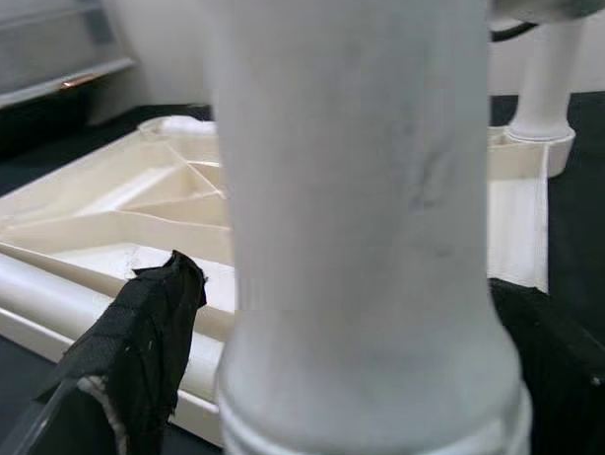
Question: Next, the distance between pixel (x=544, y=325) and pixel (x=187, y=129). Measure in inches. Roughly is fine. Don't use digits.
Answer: Nineteen inches.

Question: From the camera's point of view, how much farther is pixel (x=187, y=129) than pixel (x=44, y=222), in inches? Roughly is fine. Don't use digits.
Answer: Six inches.

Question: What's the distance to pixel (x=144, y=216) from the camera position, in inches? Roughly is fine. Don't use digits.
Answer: Thirteen inches.

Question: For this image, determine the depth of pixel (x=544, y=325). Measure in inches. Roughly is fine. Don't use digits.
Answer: Three inches.

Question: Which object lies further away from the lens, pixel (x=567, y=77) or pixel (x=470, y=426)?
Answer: Pixel (x=567, y=77).

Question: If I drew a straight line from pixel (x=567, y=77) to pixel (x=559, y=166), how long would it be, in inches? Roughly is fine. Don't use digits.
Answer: Three inches.

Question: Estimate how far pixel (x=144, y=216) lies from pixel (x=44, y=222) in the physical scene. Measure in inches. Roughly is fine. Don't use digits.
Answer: Four inches.

